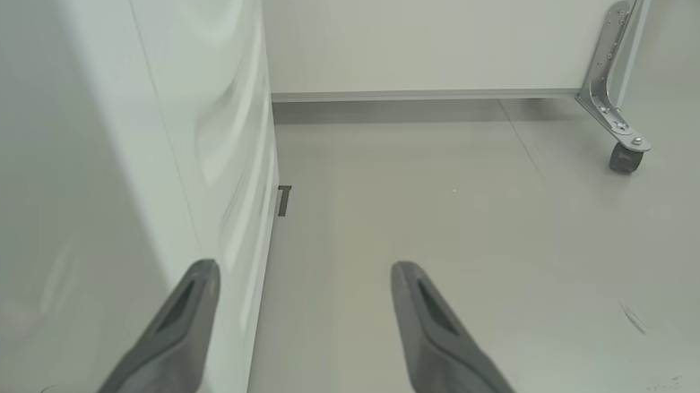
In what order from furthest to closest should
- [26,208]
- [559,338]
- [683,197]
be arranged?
1. [683,197]
2. [559,338]
3. [26,208]

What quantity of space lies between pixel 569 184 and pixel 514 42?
27.2cm

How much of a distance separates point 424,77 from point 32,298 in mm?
767

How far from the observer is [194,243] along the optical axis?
0.928 feet

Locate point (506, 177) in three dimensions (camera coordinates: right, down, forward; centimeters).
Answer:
(26.8, -3.0, 80.9)

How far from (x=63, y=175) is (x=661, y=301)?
2.244ft

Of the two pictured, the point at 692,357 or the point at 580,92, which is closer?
the point at 692,357

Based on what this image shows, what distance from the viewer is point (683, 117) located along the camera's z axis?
100.2 cm

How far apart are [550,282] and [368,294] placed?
0.243m

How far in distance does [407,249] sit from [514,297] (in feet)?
0.503

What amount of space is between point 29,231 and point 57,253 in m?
0.020

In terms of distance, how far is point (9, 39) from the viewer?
5.93 inches

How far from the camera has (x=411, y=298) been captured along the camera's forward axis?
0.313 feet

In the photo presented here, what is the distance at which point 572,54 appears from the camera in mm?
878

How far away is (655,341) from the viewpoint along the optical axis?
550mm

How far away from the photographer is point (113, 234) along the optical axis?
0.214 meters

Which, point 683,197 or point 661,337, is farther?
point 683,197

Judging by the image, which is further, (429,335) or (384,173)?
(384,173)

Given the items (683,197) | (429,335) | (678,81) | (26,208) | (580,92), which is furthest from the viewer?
(678,81)

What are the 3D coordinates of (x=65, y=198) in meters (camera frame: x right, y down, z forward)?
(-0.138, 0.000, 0.198)

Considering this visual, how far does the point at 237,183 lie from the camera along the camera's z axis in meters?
0.414

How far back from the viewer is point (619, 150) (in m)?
0.818

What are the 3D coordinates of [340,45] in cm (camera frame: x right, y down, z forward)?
(-1.9, -27.0, 81.9)
